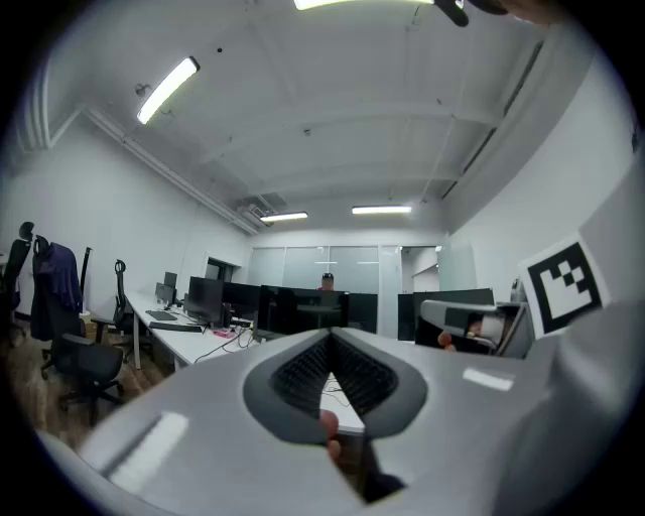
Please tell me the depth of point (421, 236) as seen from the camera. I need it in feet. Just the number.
10.2
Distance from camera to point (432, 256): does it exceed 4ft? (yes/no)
yes
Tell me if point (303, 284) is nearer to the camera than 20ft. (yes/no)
yes
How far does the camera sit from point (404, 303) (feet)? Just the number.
3.5
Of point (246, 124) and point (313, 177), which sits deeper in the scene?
point (313, 177)
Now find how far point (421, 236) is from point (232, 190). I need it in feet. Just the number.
15.2
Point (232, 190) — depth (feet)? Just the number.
10.7
